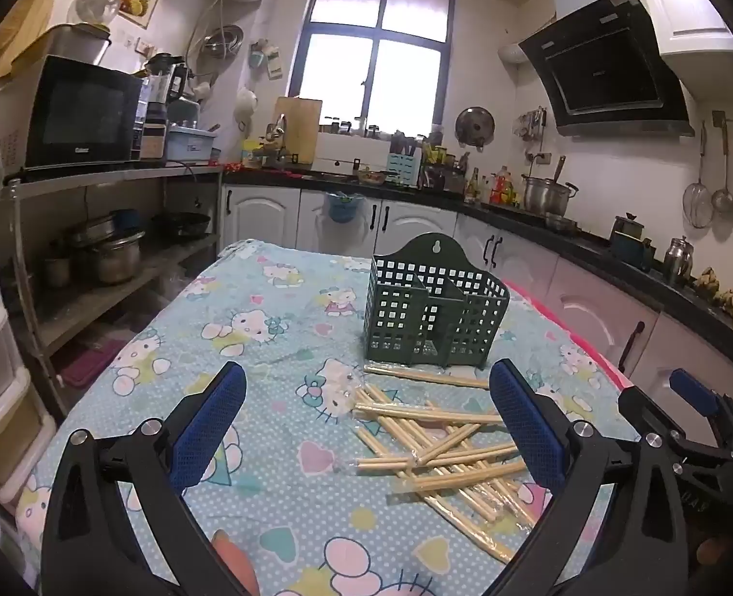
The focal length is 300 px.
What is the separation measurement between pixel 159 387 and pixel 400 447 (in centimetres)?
25.2

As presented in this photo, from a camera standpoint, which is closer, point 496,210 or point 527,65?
point 496,210

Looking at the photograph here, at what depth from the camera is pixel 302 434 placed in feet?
0.809

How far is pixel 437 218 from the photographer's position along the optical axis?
4.873ft

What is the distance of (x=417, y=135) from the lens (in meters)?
1.851

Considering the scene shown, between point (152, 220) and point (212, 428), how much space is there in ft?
4.988

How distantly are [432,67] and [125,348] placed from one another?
2413mm

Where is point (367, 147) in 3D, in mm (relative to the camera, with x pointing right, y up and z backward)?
(7, 1004, -1822)

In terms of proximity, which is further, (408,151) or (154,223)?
(408,151)

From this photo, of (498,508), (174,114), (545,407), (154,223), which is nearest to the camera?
(545,407)

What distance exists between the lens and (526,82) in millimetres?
1513

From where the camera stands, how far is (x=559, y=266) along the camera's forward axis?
728mm

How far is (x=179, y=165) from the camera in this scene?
97.3 centimetres

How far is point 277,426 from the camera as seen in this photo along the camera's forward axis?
24.9 cm

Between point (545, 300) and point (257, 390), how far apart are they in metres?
0.824

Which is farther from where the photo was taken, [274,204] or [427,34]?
[427,34]

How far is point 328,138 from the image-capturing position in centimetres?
179.1

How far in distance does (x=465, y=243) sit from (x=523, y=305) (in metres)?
0.832

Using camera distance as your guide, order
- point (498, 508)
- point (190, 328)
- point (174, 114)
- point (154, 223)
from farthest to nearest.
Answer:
point (154, 223), point (174, 114), point (190, 328), point (498, 508)

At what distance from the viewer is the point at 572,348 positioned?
0.459 metres

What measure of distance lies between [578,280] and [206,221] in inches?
59.56

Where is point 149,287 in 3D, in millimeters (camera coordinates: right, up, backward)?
(-843, 33, -934)

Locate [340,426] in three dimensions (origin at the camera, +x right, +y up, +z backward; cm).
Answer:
(-2.5, -12.2, -26.4)
